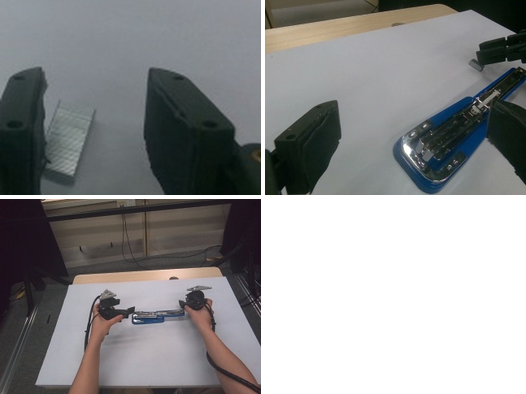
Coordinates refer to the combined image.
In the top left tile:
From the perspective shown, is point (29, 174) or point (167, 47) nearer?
point (29, 174)

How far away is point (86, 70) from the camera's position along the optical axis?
0.136 m

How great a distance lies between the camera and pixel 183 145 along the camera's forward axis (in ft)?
0.248

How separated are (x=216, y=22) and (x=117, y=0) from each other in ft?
0.136

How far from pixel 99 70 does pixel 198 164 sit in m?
0.073

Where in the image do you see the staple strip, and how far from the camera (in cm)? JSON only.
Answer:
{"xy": [69, 139], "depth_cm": 11.7}

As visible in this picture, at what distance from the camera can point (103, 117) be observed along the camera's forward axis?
0.128 metres

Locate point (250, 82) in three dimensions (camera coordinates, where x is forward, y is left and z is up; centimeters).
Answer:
(14.3, -4.3, 0.6)

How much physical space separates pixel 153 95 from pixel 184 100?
1.1 cm

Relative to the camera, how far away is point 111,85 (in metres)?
0.135

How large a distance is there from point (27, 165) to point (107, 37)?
85mm

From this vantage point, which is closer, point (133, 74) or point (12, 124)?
point (12, 124)

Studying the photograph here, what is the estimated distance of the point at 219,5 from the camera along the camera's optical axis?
0.161 meters

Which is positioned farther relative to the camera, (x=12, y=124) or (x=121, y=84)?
(x=121, y=84)

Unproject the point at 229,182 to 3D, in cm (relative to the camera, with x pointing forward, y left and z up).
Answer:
(7.0, -1.7, -1.5)

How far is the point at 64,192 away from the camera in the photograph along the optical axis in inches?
4.48

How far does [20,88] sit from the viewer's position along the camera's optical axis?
83mm

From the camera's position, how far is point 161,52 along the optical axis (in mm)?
145
